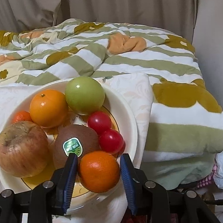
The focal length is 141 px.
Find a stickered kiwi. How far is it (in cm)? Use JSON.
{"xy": [74, 140], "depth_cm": 14.3}
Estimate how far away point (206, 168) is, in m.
0.362
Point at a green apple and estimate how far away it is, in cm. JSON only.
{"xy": [85, 95], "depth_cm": 17.2}
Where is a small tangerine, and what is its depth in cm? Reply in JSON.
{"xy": [22, 116], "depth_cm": 18.6}
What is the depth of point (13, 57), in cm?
76.6
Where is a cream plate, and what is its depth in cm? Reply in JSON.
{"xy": [127, 112], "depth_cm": 17.1}
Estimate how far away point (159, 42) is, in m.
0.659
